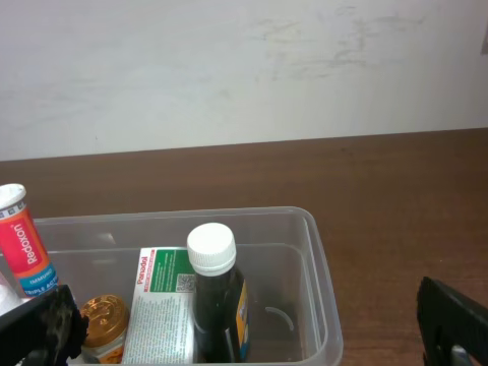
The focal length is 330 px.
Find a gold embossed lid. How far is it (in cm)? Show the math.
Location: (106, 310)
Endpoints: (102, 295), (107, 342)
Size in the image = √((107 - 102)² + (342 - 295)²) = 47 px
Actual size ≈ 3.6 cm
Depth = focal length · actual size / size in the image = 330 · 3.6 / 47 = 25.3 cm
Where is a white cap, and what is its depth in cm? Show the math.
Location: (211, 244)
Endpoints: (207, 224), (216, 275)
Size in the image = √((216 - 207)² + (275 - 224)²) = 52 px
Actual size ≈ 3.3 cm
Depth = focal length · actual size / size in the image = 330 · 3.3 / 52 = 20.9 cm
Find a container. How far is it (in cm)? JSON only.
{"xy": [95, 244], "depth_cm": 30.9}
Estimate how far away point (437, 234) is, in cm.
35.5
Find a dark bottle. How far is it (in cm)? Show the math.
Location: (221, 316)
Endpoints: (194, 295), (246, 291)
Size in the image = √((246 - 194)² + (295 - 291)²) = 52 px
Actual size ≈ 3.6 cm
Depth = focal length · actual size / size in the image = 330 · 3.6 / 52 = 22.8 cm
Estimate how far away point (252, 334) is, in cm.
27.4
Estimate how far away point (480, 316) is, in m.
0.07
